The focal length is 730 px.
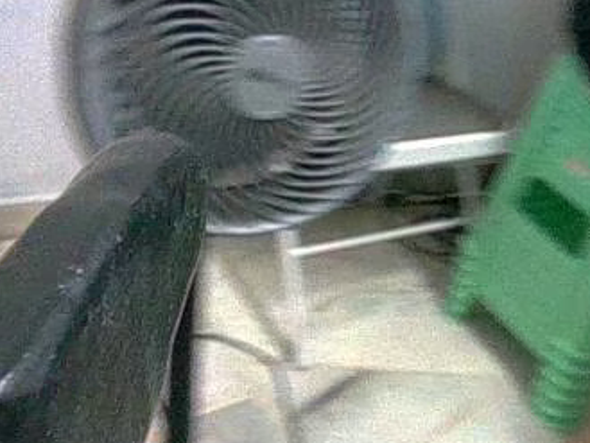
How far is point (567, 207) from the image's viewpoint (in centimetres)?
107.2

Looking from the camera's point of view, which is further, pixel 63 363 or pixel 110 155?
pixel 110 155

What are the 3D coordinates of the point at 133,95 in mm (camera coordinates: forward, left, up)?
(506, 108, 85)

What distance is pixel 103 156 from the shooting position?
8.9cm

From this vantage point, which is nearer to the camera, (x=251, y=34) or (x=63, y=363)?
(x=63, y=363)

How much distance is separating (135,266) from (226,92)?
46.1 centimetres

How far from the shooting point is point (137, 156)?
0.09 metres

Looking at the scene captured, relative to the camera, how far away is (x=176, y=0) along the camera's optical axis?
0.49m

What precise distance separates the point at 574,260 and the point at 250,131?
69.4 centimetres

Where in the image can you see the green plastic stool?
(562, 230)

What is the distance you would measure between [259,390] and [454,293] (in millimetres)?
392

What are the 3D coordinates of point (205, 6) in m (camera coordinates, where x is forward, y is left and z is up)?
(0.496, 0.061, 0.146)

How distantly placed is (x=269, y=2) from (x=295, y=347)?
0.77 m

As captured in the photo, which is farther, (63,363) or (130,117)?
(130,117)

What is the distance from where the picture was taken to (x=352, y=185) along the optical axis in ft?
1.96

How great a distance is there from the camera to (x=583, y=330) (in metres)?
1.06

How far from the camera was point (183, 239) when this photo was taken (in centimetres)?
9.4

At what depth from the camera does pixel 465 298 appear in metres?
1.28
